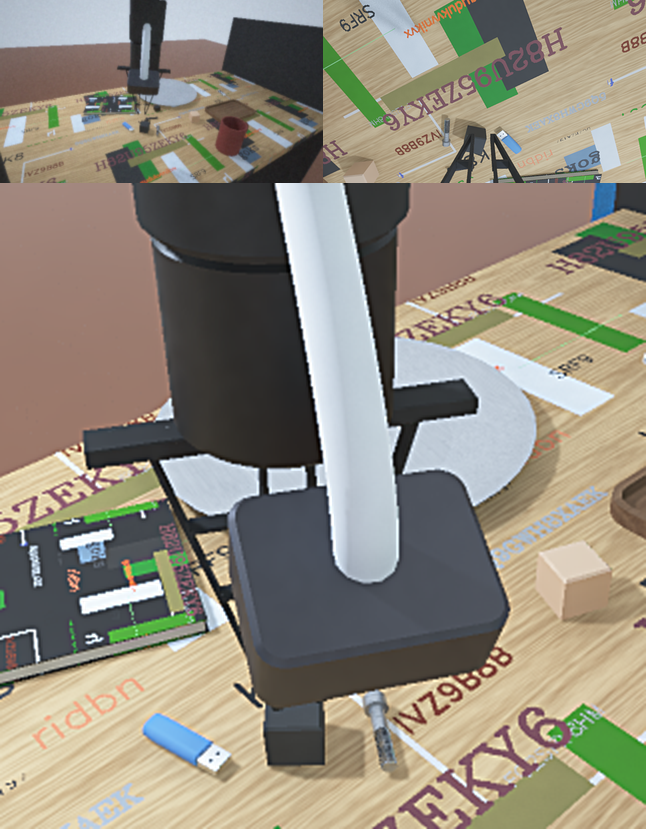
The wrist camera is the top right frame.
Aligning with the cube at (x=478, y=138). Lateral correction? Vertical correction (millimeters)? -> left by 5 mm, then down by 63 mm
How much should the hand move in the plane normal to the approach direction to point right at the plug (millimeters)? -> right by 39 mm, then down by 84 mm
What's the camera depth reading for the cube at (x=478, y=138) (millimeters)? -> approximately 232 mm
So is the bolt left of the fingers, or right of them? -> left
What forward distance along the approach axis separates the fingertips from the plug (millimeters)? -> approximately 104 mm
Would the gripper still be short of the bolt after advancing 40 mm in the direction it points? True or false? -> true
